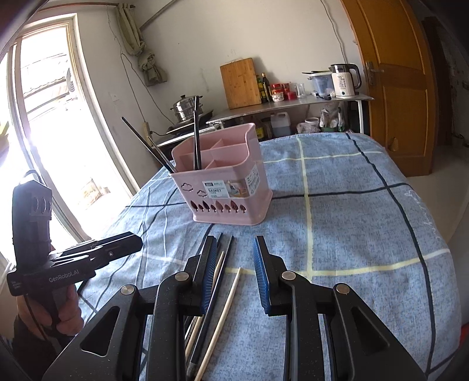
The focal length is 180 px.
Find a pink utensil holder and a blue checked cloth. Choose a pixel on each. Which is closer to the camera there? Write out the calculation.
Pink utensil holder: at (230, 191), depth ≈ 27.1 cm
Blue checked cloth: at (346, 219), depth ≈ 23.2 cm
Depths: 23.2 < 27.1
Closer: blue checked cloth
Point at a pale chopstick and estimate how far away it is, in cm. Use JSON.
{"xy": [220, 323], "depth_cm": 17.0}
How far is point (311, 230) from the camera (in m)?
0.240
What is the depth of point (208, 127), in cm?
125.9
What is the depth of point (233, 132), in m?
0.308
